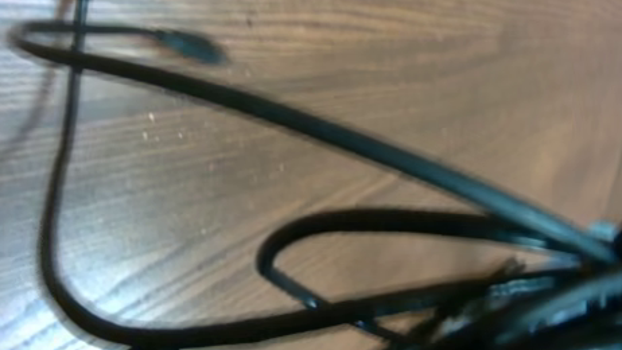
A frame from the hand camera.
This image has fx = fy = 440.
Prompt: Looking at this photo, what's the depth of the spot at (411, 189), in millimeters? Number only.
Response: 415

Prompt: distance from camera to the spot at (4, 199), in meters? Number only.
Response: 0.203

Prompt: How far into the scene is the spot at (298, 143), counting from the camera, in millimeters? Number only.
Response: 309

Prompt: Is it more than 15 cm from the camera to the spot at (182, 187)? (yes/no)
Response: Yes

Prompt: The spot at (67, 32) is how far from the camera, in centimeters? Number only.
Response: 20.4

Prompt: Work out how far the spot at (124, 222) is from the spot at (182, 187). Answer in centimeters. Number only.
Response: 3.8

